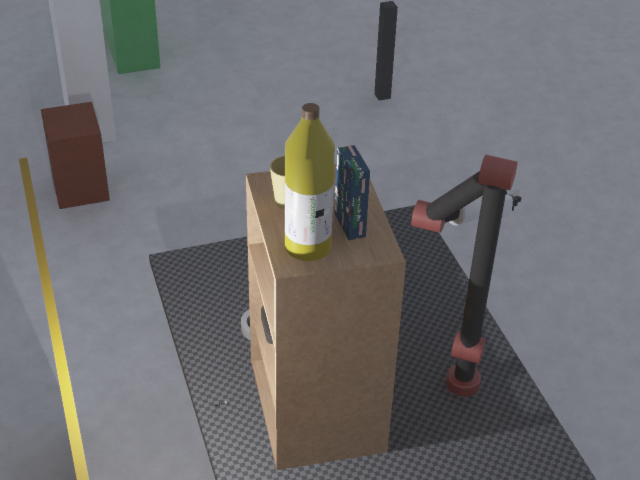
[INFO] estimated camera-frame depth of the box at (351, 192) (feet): 6
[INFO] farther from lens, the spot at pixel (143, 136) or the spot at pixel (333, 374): spot at pixel (143, 136)
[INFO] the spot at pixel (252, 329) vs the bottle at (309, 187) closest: bottle at (309, 187)
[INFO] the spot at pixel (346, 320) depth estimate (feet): 7
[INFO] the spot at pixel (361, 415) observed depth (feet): 7
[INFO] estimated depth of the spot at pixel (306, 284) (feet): 6
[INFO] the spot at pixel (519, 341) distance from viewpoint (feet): 12
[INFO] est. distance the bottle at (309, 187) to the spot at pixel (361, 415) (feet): 2
